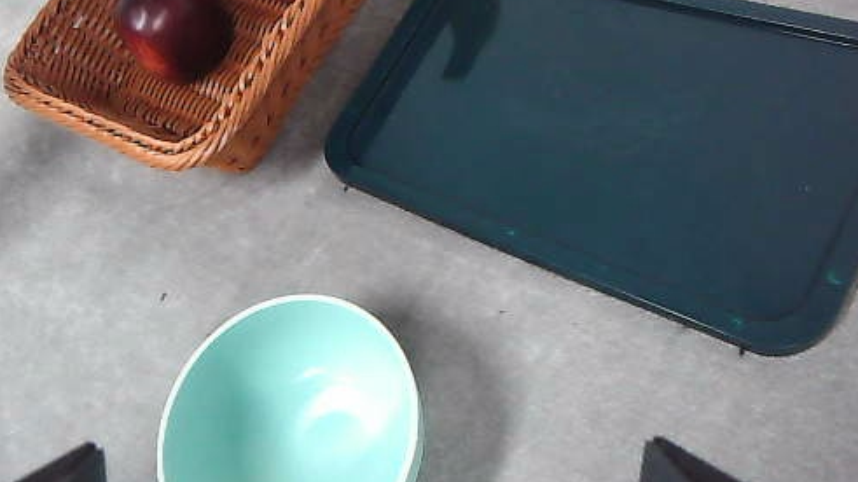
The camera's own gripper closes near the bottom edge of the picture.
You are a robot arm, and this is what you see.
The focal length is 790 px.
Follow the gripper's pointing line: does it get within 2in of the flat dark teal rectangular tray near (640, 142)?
No.
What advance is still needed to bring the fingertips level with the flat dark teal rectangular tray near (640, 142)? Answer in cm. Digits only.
27.2
